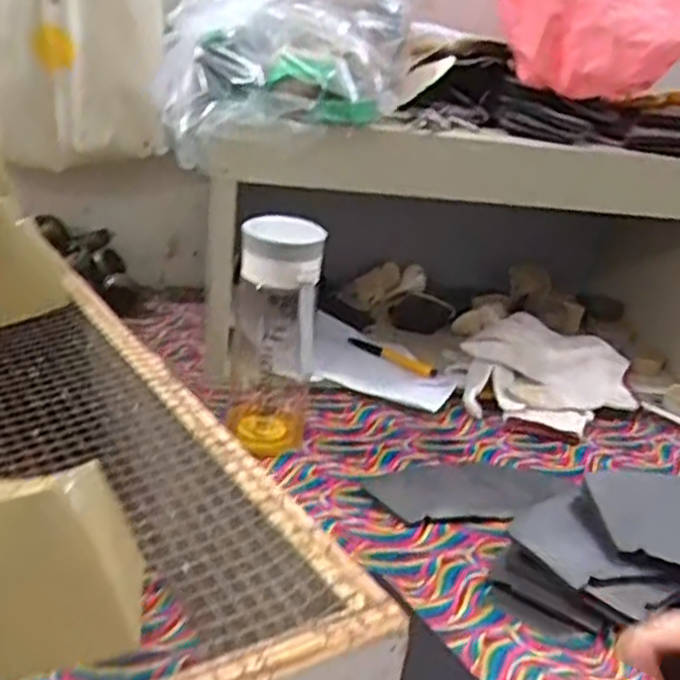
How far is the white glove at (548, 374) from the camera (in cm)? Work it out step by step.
Opposite edges: (467, 370), (638, 404)
Physical size ≈ 19.1 cm
Size in pixels = sqrt((638 - 467)^2 + (404 - 370)^2) = 174 px
Focal length ≈ 760 px
Depth = focal length * physical size / size in pixels = 760 * 19.1 / 174 = 83.4 cm
